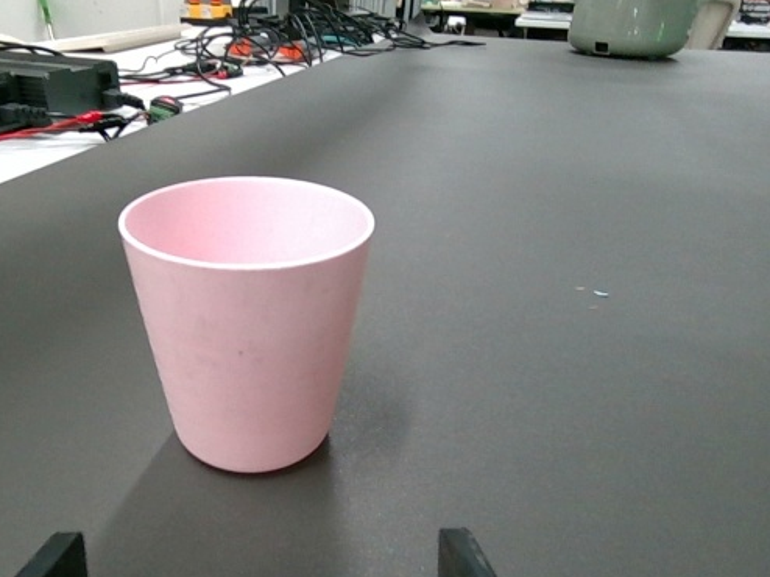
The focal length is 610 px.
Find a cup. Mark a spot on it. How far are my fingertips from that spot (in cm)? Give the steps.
Where the fingertips would meet: at (266, 572), depth: about 16.4 cm
Cup: at (247, 326), depth: about 16.3 cm
Forward = object depth - fingertip depth = 16.3 - 16.4 = -0.1 cm
Right of the fingertips: about -0.5 cm
Down from the fingertips: about -6.7 cm
Distance = sqrt(forward^2 + right^2 + down^2) = sqrt((-0.1)^2 + (-0.5)^2 + (-6.7)^2) = 6.7 cm
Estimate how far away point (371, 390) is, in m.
0.25
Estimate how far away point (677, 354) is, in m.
0.27
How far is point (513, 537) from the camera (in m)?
0.18
